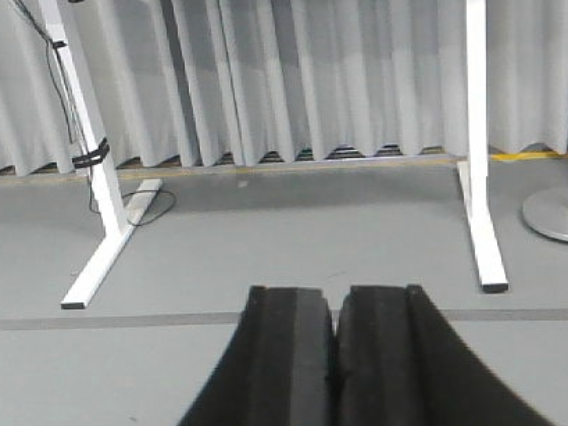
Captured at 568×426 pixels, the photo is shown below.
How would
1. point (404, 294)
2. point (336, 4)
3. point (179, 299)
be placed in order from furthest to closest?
point (336, 4)
point (179, 299)
point (404, 294)

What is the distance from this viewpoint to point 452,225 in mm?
1913

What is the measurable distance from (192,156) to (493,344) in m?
1.29

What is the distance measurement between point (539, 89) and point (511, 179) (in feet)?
1.02

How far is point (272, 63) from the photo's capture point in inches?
85.88

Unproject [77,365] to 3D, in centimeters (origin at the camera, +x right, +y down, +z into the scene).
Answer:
(-45.9, 33.8, 162.4)

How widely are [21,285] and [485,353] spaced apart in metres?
1.24

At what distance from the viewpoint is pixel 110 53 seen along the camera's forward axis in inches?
89.15

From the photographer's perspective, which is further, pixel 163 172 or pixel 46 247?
pixel 163 172

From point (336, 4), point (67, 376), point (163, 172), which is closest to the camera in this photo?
point (67, 376)

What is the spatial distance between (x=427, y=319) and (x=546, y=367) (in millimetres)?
1415

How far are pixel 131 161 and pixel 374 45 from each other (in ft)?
3.19

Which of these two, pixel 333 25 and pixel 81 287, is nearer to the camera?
pixel 81 287

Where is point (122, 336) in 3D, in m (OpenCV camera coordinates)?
(-0.375, 0.288, 1.690)

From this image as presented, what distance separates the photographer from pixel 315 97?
2.21 m

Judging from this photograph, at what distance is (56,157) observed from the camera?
8.121ft

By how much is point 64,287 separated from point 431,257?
3.189 feet

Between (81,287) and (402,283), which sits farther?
(81,287)

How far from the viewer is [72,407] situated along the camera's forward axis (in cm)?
151.1

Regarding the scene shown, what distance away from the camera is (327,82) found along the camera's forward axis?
222.3cm

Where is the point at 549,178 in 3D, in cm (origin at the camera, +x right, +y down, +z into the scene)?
(81.6, -10.5, 207.5)

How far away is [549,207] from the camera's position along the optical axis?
1.87 m

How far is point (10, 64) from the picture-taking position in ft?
7.73
